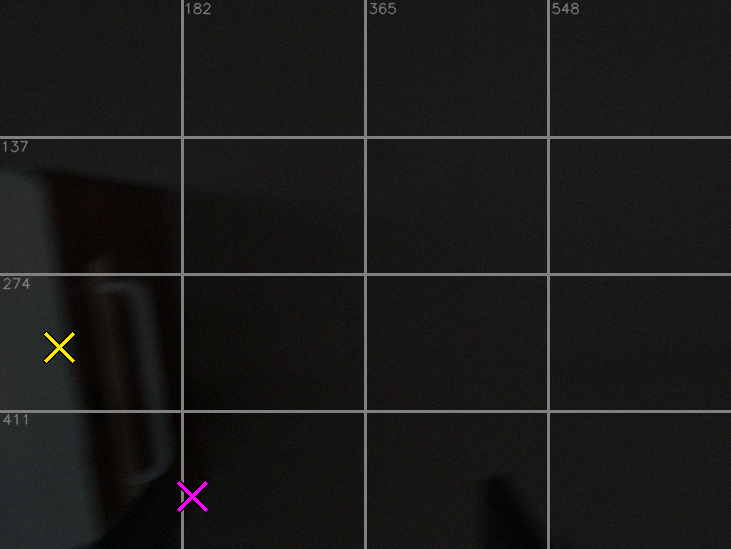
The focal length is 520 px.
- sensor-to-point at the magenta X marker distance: 56.0 cm
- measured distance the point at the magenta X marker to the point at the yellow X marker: 28.4 cm
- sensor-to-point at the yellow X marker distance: 35.4 cm
